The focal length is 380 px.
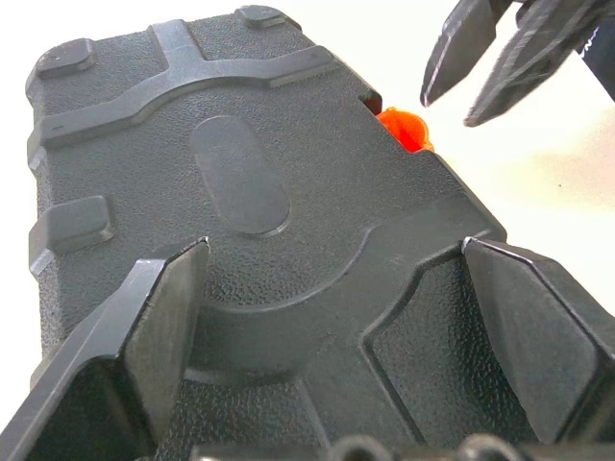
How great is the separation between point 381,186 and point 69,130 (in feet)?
0.359

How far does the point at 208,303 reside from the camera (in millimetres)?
103

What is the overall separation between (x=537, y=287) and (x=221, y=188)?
91mm

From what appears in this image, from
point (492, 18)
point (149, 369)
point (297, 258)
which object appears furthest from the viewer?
point (492, 18)

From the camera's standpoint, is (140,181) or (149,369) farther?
(140,181)

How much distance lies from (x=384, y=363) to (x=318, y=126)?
85 millimetres

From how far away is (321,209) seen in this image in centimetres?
11.7

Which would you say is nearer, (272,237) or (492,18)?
(272,237)

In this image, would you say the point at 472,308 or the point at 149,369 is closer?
the point at 149,369

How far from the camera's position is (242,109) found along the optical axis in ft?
0.469

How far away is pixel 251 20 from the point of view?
0.175 metres

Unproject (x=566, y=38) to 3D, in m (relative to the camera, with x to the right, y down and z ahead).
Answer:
(0.081, -0.060, 0.117)

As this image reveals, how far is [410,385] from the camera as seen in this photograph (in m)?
0.089

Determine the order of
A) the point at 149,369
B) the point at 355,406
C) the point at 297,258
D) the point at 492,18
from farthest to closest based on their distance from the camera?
the point at 492,18 → the point at 297,258 → the point at 355,406 → the point at 149,369

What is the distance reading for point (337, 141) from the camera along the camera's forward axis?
13.2 cm

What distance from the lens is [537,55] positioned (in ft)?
0.387

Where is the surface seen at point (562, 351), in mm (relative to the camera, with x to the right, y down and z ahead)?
(44, 21, 65)

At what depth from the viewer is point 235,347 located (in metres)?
0.093

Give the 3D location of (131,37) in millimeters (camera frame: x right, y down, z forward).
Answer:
(-82, -89, 172)

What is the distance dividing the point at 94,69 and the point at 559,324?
184mm

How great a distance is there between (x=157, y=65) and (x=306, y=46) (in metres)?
0.065

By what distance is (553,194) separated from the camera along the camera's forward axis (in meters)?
0.197

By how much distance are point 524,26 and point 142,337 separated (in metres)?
0.142
